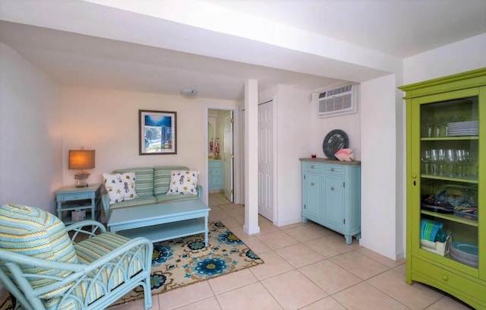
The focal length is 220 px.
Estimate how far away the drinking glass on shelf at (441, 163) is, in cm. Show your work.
Opposite edges: (441, 148), (441, 175)
Physical size ≈ 23.0 cm
Size in the image = 175 - 148 = 27 px
Distance from the camera = focal length * physical size / size in the image = 220 * 23.0 / 27 = 187.4 cm
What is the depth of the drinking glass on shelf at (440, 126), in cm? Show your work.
Opposite edges: (440, 117), (439, 137)
Physical size ≈ 16.8 cm
Size in the image = sqrt((440 - 439)^2 + (137 - 117)^2) = 20 px
Distance from the camera = focal length * physical size / size in the image = 220 * 16.8 / 20 = 184.8 cm
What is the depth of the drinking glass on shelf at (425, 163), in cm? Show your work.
Opposite edges: (425, 150), (426, 174)
Physical size ≈ 21.4 cm
Size in the image = sqrt((426 - 425)^2 + (174 - 150)^2) = 24 px
Distance from the camera = focal length * physical size / size in the image = 220 * 21.4 / 24 = 196.2 cm
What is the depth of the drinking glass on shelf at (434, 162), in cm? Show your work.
Opposite edges: (434, 149), (434, 175)
Physical size ≈ 23.0 cm
Size in the image = 175 - 149 = 26 px
Distance from the camera = focal length * physical size / size in the image = 220 * 23.0 / 26 = 194.6 cm
